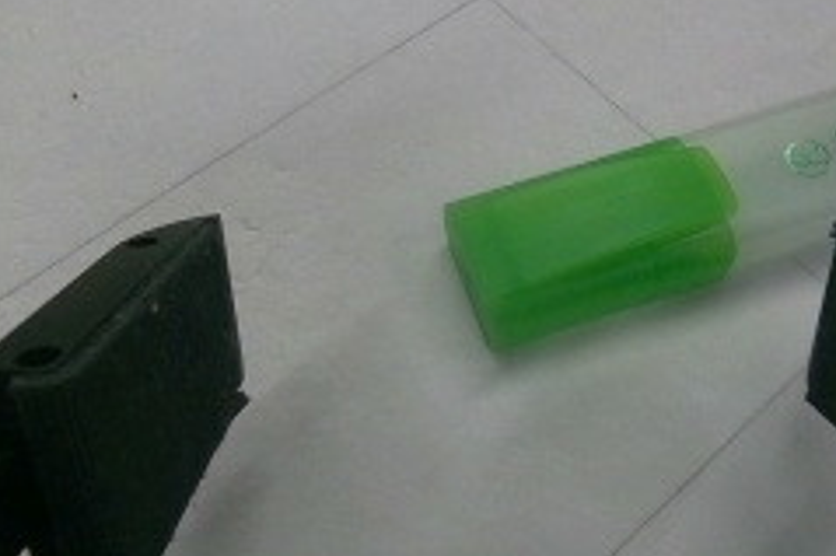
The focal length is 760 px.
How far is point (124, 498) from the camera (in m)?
0.074
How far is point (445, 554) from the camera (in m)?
0.109
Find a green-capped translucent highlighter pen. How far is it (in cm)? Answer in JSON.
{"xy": [585, 239], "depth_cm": 11.3}
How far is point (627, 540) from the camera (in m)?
0.110
